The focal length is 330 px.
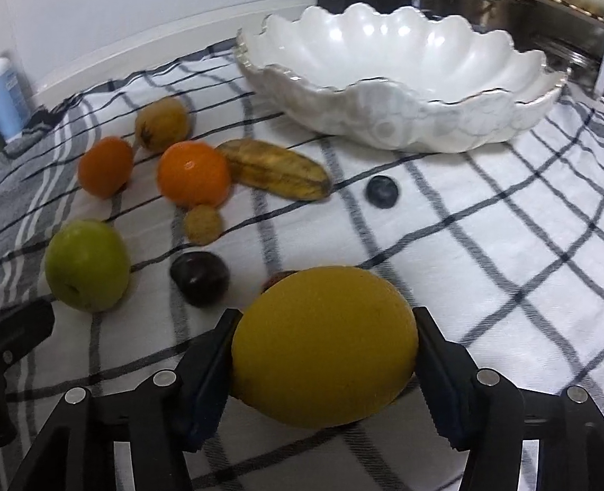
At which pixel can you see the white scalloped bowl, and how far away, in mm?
[400,117], 160 mm

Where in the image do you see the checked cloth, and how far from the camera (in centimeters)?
[505, 260], 15.5 centimeters

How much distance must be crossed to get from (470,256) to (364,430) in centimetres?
10.6

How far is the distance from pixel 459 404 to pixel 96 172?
238 mm

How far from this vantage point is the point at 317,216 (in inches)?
7.35

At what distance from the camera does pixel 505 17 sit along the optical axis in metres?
0.378

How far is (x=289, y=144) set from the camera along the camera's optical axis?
23.6cm

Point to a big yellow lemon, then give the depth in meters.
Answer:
(326, 350), 0.082 meters

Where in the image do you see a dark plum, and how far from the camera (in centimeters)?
(199, 284), 14.4 centimeters

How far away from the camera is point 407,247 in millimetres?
167

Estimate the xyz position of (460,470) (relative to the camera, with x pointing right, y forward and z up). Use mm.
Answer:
(61, 96, -91)

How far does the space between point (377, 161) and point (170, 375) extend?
0.621ft

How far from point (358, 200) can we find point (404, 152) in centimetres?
6.3

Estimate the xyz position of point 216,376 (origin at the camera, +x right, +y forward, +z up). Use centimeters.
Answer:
(-2.3, 8.2, -3.6)

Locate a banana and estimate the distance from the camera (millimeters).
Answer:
[278,175], 183 millimeters

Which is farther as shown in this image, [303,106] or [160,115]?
[160,115]

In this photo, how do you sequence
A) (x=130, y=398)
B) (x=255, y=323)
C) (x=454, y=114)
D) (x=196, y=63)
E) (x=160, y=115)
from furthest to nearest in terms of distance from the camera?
(x=196, y=63)
(x=160, y=115)
(x=454, y=114)
(x=255, y=323)
(x=130, y=398)

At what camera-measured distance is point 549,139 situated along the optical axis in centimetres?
23.1

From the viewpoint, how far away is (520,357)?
121mm

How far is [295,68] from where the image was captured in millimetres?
296

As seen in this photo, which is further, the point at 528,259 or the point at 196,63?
the point at 196,63

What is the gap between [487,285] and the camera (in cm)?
14.7
